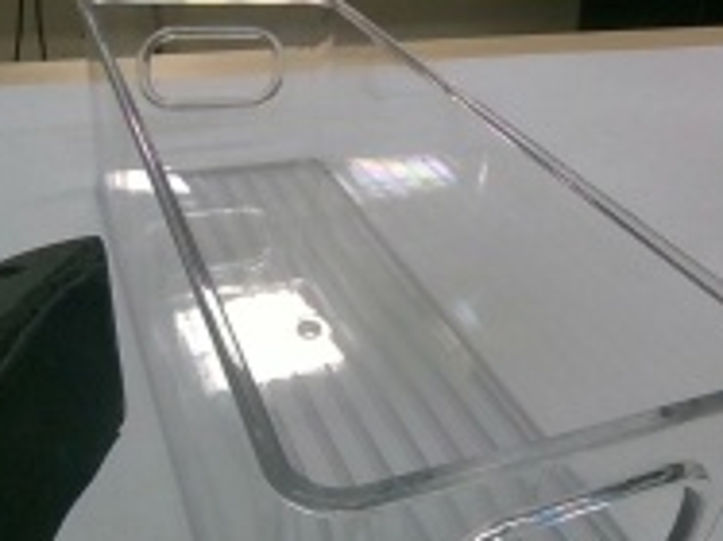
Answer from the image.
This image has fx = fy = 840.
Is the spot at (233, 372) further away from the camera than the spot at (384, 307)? No.
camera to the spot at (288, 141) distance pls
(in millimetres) Approximately 363 mm.
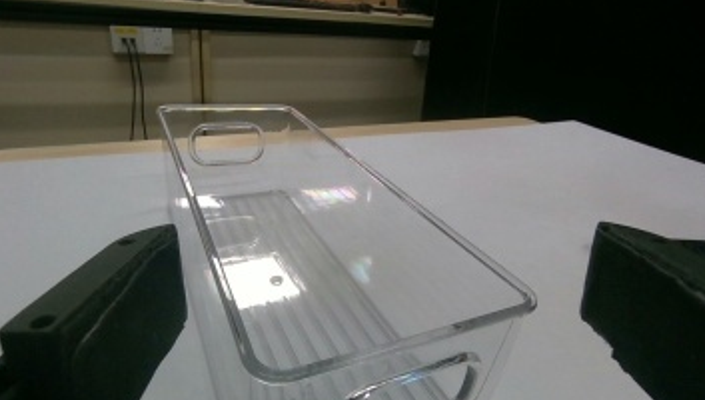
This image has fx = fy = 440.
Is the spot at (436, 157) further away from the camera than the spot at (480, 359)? Yes.
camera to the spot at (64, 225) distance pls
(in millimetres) Approximately 295 mm.
